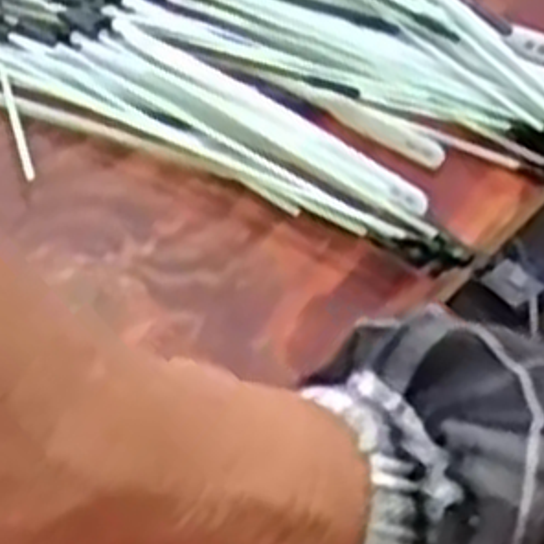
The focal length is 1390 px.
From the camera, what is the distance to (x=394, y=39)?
0.57 metres

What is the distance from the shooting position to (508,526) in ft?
0.82

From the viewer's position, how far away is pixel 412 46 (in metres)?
0.57

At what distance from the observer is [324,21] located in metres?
0.58

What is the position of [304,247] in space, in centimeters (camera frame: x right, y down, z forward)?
(1.1, -0.9, 50.0)

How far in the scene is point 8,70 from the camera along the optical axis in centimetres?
52.4

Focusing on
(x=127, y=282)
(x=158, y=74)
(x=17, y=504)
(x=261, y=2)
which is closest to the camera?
(x=17, y=504)

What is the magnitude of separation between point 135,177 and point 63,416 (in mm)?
291

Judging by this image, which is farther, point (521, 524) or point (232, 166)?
point (232, 166)

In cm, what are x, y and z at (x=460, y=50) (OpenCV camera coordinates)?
(7.7, -9.0, 56.8)

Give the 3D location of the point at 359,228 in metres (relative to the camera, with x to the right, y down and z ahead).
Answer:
(0.031, -0.015, 0.498)

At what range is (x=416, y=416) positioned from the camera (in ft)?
0.92

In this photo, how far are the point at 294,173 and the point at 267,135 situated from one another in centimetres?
1.8

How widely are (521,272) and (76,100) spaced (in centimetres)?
111.4

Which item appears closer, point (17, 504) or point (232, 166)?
point (17, 504)

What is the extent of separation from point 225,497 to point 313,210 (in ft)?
0.86

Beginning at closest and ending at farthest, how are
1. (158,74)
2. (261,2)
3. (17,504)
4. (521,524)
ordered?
(17,504) < (521,524) < (158,74) < (261,2)

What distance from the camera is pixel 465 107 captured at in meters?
0.56

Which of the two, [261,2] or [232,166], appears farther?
[261,2]

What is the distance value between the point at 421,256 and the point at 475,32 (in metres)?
0.13

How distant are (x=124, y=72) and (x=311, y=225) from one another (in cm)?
9.4

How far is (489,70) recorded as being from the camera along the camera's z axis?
56.5 centimetres

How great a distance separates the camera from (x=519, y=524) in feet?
0.83
